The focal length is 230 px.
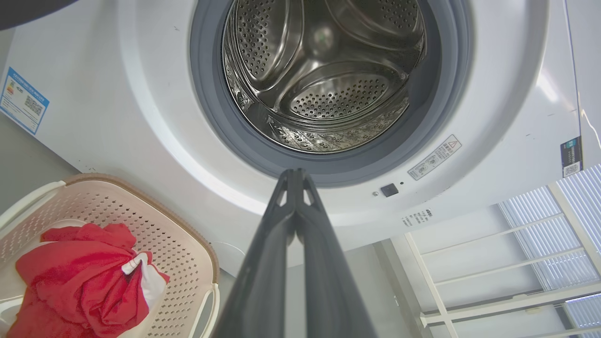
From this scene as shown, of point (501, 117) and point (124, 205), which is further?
point (124, 205)

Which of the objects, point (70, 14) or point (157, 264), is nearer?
point (70, 14)

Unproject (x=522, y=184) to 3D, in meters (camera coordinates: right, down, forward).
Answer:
(0.320, 0.032, 0.317)

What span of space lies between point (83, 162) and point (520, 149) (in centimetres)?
69.7

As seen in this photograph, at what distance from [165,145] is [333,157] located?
0.280 m

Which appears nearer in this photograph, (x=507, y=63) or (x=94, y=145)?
(x=507, y=63)

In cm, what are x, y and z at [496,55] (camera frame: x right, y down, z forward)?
(22.2, -12.0, 24.9)

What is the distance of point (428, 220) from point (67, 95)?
0.603 meters

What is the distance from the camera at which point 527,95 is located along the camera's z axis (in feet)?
0.835

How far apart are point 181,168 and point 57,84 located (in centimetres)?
21.4

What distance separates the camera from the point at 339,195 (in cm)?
40.2

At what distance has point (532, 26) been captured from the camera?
0.223m

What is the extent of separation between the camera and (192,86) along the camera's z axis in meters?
0.322

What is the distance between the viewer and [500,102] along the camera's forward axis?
27.4cm

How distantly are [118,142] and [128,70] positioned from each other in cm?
13.2

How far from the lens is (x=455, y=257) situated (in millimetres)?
1648

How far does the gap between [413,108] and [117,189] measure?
0.482 metres

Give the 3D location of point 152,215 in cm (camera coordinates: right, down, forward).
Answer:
(-26.4, 9.6, 41.1)

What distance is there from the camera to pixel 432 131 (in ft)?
1.024

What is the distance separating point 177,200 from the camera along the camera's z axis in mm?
434

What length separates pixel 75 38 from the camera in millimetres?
281
